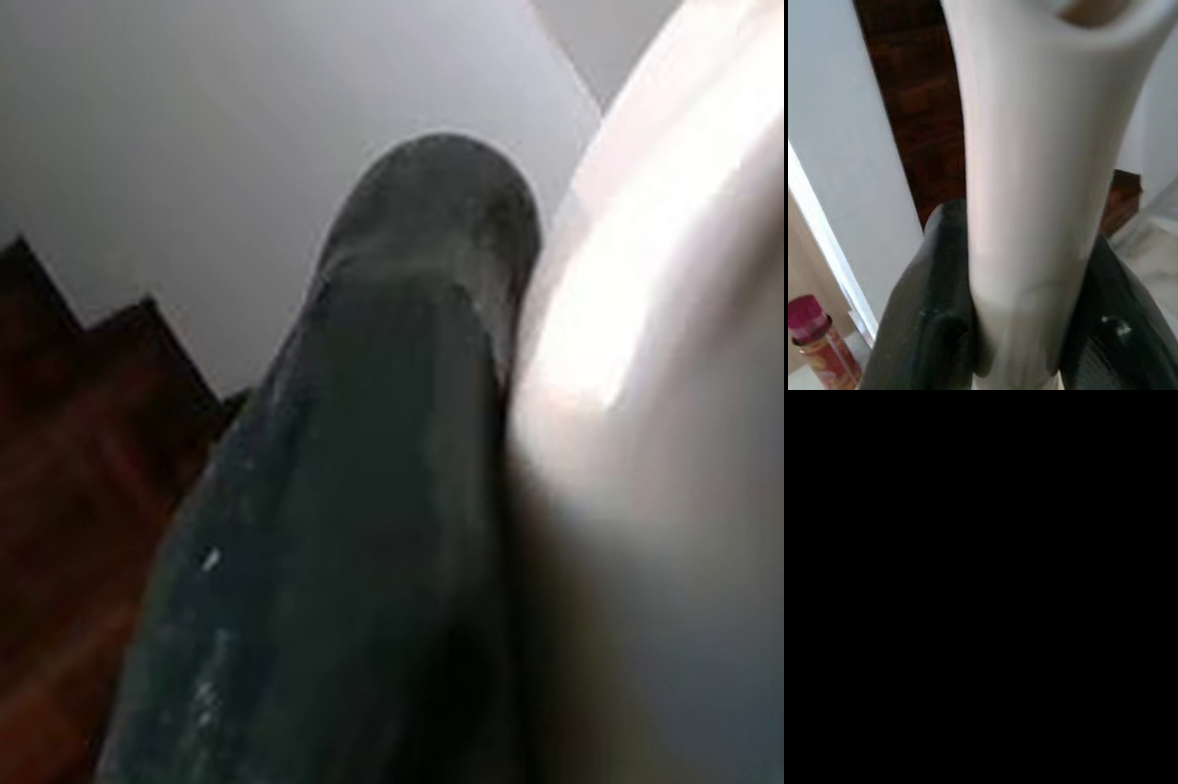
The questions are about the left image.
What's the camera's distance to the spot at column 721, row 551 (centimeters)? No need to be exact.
I'd say 6 cm.
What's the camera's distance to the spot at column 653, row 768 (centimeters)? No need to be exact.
I'd say 7 cm.
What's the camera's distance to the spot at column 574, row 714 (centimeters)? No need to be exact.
I'd say 6 cm.
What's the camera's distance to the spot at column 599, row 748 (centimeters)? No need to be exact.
I'd say 7 cm.
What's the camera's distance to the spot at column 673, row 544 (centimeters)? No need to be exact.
I'd say 6 cm.
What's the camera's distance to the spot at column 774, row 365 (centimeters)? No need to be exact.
I'd say 6 cm.
